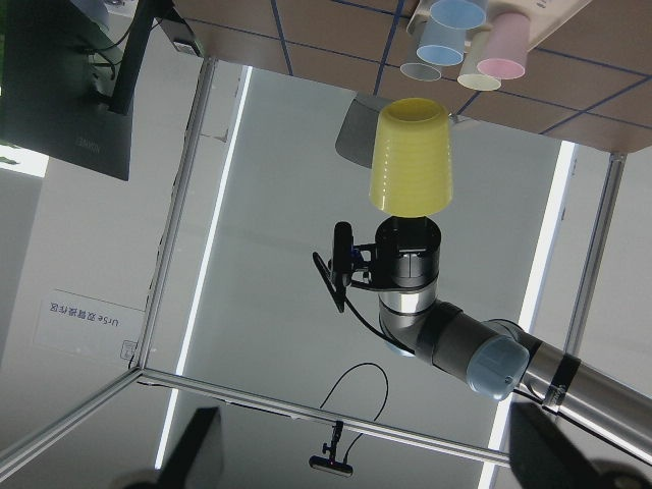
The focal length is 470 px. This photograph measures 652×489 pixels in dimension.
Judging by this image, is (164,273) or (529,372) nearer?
(529,372)

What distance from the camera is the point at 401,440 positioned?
4.359ft

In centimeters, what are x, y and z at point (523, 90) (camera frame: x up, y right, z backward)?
(34.5, 43.5, -105.6)

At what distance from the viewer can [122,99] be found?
3.499 ft

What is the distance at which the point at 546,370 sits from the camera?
630 mm

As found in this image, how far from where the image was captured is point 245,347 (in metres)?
2.515

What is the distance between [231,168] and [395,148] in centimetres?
211.9

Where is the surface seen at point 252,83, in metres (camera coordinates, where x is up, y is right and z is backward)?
(0.849, -0.399, -2.489)

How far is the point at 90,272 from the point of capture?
8.125 feet

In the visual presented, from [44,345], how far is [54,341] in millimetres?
60

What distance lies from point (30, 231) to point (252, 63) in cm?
184.1

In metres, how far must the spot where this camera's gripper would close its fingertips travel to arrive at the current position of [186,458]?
0.065

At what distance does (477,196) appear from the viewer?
2.471 m

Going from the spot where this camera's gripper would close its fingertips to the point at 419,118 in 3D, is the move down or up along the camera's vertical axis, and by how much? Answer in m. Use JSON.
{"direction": "up", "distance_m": 0.182}

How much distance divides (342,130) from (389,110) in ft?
5.384

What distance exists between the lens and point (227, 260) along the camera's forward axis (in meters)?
2.510

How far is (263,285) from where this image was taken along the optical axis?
2.510 m

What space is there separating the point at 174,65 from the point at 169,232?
150.4 centimetres

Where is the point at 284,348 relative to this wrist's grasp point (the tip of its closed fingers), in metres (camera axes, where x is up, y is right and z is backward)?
(-0.495, -0.241, -2.351)

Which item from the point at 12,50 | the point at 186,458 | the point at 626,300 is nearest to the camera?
the point at 186,458

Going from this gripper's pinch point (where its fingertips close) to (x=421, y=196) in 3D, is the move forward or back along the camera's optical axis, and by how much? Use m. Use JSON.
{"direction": "forward", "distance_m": 0.337}

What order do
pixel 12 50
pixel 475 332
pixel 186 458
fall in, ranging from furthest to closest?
pixel 12 50 → pixel 475 332 → pixel 186 458

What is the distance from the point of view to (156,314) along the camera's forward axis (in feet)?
4.339

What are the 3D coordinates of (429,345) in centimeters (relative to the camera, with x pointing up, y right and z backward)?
(-13.4, 13.4, -62.5)

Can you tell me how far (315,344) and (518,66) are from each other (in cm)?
196.5

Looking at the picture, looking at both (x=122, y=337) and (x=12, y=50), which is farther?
(x=122, y=337)

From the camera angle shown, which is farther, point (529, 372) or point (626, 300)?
point (626, 300)
